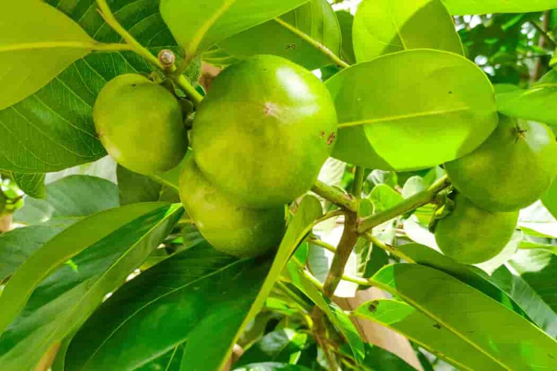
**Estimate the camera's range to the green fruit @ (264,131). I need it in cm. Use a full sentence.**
From where the picture was taken, the green fruit @ (264,131) is about 35.9 cm away.

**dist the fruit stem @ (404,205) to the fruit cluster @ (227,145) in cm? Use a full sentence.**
The segment joining the fruit stem @ (404,205) and the fruit cluster @ (227,145) has a length of 12.6 cm.

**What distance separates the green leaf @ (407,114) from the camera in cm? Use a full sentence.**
Seen from the camera, the green leaf @ (407,114) lies at a depth of 41.2 cm.

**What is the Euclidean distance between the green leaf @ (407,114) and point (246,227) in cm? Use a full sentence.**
A straight line from the green leaf @ (407,114) to point (246,227) would be 9.5 cm long.

